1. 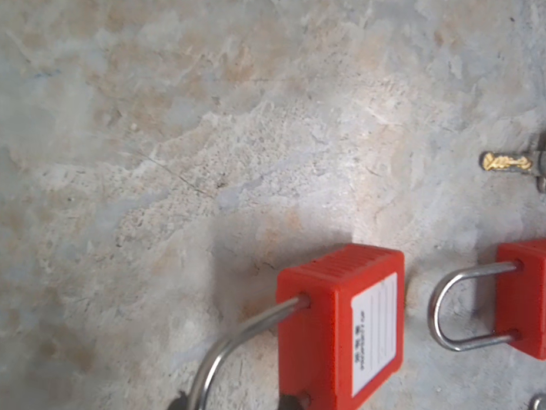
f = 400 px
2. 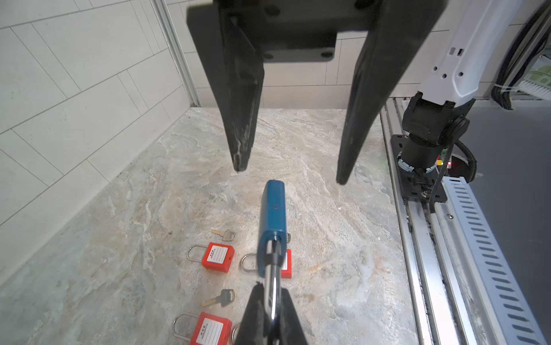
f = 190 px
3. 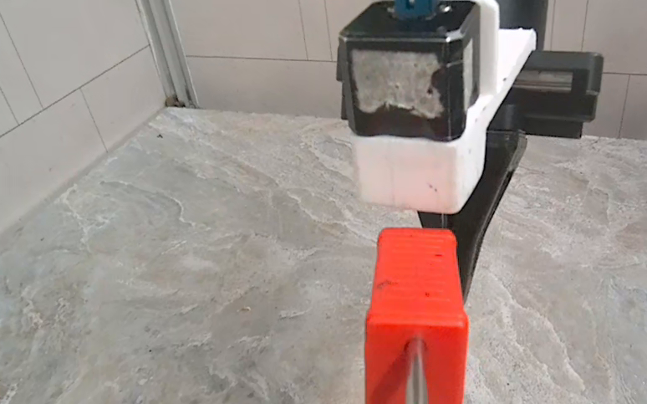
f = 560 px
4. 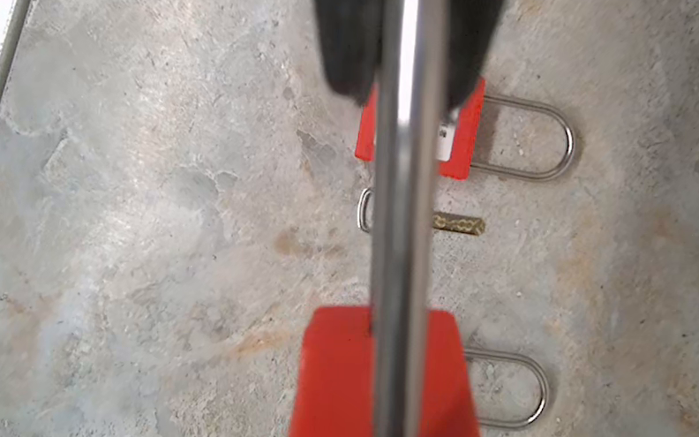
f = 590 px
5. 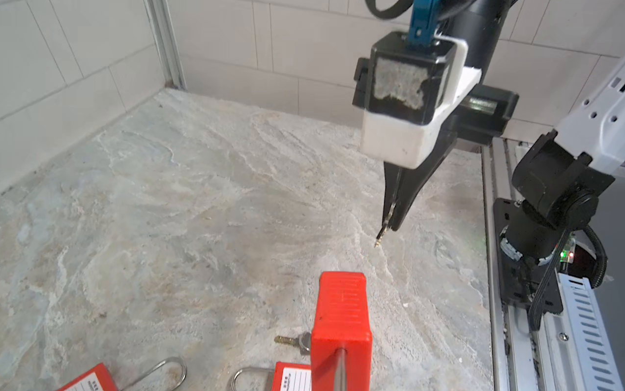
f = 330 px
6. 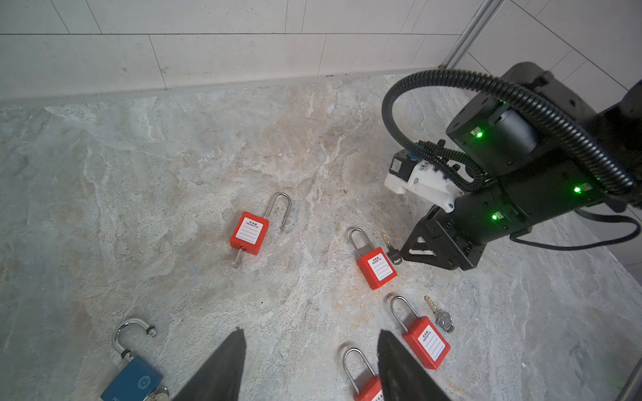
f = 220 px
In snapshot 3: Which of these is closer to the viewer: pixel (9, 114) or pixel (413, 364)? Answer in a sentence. Between pixel (9, 114) and pixel (413, 364), the one closer to the camera is pixel (413, 364).
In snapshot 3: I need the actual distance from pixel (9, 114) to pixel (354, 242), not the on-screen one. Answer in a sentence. Pixel (354, 242) lies at a distance from pixel (9, 114) of about 0.418 m.
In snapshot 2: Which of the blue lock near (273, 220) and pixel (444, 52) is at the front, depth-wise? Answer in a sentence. Of pixel (444, 52) and the blue lock near (273, 220), the one nearer the lens is the blue lock near (273, 220).
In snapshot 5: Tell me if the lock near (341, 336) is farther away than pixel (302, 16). no
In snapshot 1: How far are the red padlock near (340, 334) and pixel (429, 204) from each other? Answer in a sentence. Measured in 3D, the distance from the red padlock near (340, 334) to pixel (429, 204) is 0.075 m.
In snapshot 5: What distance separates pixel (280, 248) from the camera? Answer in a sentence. Seen from the camera, pixel (280, 248) lies at a depth of 0.455 m.
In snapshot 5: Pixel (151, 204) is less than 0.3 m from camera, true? no
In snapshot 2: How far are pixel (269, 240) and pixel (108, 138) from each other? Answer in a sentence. The segment joining pixel (269, 240) and pixel (108, 138) has a length of 0.670 m.
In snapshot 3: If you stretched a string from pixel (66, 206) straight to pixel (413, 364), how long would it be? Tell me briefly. Straight-line distance, pixel (66, 206) to pixel (413, 364): 0.654 m.
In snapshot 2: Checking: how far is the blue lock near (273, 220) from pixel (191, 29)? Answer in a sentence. The estimated distance from pixel (191, 29) to the blue lock near (273, 220) is 0.095 m.
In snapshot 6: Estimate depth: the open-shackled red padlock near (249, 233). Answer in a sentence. The distance from the camera to the open-shackled red padlock near (249, 233) is 0.301 m.
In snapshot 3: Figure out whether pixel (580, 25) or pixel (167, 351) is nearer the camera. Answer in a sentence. Of pixel (167, 351) and pixel (580, 25), nearest the camera position is pixel (167, 351).
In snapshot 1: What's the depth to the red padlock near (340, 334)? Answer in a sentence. The red padlock near (340, 334) lies at roughly 0.108 m from the camera.
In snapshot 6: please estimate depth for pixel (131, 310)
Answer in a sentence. The image puts pixel (131, 310) at a depth of 0.253 m.
